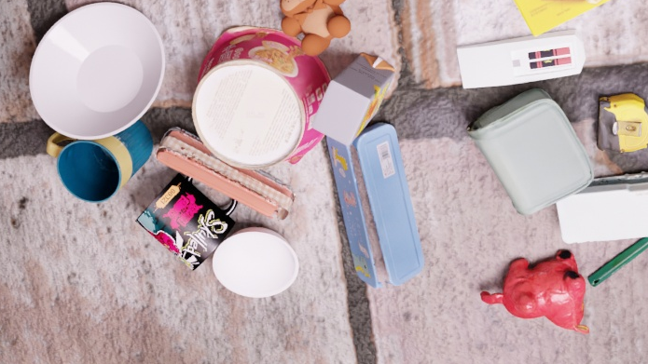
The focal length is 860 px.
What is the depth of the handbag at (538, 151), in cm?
99.1
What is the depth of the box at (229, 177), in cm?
108.3
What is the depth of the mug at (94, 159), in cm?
107.8
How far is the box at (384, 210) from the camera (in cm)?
107.2
